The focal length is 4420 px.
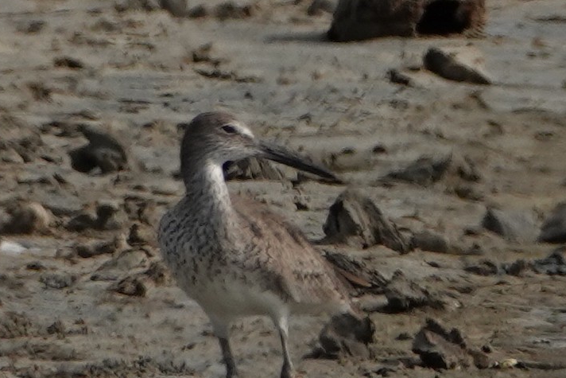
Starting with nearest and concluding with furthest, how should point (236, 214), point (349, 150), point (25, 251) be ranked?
point (236, 214)
point (25, 251)
point (349, 150)

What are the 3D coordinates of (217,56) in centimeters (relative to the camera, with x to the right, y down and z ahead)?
(-38, -76, 2555)

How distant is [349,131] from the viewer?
23.3 m

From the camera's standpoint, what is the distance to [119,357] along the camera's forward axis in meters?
16.8

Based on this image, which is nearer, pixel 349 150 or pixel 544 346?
pixel 544 346

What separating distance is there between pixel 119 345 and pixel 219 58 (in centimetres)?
857

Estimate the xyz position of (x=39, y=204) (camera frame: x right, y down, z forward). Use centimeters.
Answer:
(-109, 7, 1976)

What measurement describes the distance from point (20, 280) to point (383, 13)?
7.86 metres

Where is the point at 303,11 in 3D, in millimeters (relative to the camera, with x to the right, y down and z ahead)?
(126, -1106, 27577)

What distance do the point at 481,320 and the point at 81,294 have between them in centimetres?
165

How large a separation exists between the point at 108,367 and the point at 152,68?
8698mm

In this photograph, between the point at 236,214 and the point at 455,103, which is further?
the point at 455,103

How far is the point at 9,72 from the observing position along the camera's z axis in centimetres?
2439

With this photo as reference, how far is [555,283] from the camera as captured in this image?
19409mm

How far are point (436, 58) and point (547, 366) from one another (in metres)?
8.19

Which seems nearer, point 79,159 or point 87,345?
point 87,345

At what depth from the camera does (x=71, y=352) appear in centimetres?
1679

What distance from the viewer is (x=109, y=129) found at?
2169 centimetres

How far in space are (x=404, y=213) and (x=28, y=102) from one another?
10.8 ft

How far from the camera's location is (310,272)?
15.1 m

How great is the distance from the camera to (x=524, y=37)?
2753cm

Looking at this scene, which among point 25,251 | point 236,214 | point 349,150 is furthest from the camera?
point 349,150

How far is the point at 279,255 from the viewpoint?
48.7ft
